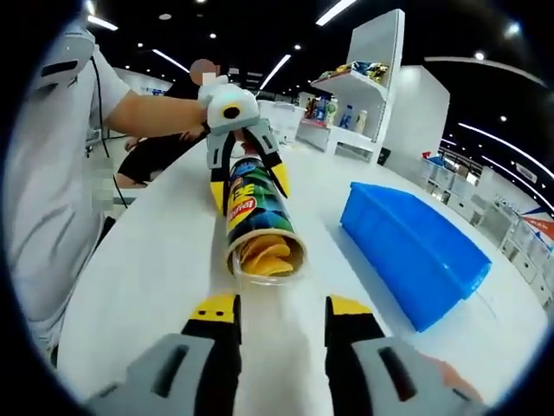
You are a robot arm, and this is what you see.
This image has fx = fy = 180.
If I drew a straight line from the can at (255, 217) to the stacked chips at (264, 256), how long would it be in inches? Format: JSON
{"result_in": 1.3}

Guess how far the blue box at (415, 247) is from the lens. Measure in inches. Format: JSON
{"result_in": 5.8}

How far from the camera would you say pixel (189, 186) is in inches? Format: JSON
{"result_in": 12.2}

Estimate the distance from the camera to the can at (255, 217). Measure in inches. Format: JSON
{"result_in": 5.7}

